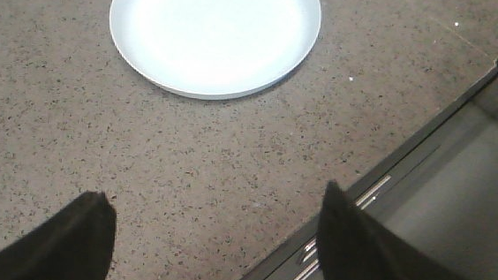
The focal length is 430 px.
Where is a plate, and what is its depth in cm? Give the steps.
Pixel: (214, 18)
Endpoints: (109, 20), (320, 20)
Apparent span = 320 - 109 = 211 px
Actual span: about 18.2 cm
Depth = focal length * actual span / apparent span = 430 * 18.2 / 211 = 37.1 cm
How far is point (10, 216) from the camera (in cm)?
30.6
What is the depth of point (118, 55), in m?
0.381
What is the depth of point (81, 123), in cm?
34.5
